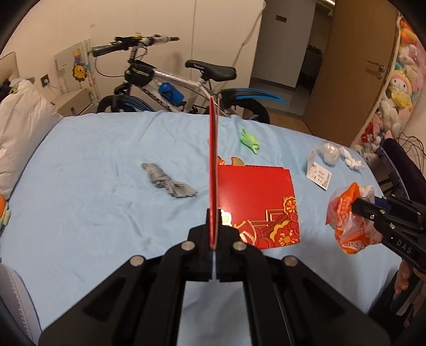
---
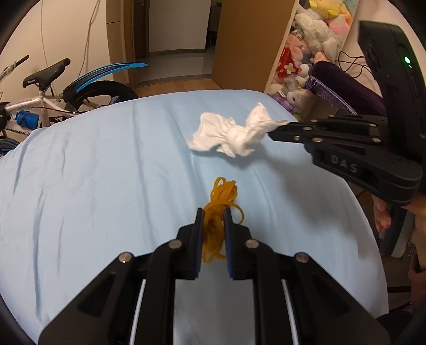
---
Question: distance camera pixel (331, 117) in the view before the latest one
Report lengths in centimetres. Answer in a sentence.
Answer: The depth is 112.8 cm.

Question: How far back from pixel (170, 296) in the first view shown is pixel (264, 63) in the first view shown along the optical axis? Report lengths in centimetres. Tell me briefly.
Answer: About 210.7 cm further away.

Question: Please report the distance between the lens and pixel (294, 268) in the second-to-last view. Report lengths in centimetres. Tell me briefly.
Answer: Estimated at 6.0 cm.

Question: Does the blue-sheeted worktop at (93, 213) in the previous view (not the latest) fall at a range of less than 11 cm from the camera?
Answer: Nope

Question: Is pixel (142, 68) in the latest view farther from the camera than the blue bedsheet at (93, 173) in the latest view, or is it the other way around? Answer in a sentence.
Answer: Pixel (142, 68) in the latest view is more distant.

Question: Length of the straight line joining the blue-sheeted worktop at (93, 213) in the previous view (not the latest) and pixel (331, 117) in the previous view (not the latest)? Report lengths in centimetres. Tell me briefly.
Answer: approx 167.0 cm

